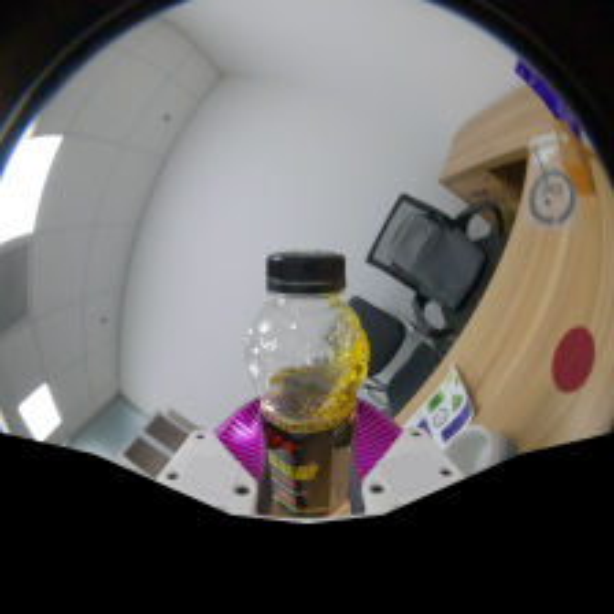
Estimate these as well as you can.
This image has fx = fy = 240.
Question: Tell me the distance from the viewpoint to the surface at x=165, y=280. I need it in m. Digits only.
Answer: 1.65

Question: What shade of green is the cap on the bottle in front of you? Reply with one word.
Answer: Black

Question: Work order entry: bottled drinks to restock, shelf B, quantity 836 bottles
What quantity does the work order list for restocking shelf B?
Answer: The work order lists 836 bottles.

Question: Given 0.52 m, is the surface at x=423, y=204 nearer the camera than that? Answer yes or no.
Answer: no

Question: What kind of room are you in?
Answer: An office

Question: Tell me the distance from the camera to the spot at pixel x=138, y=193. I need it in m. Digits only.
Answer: 1.35

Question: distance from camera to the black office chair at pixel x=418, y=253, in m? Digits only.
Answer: 0.96

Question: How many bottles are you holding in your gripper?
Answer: There is one bottle in the gripper.

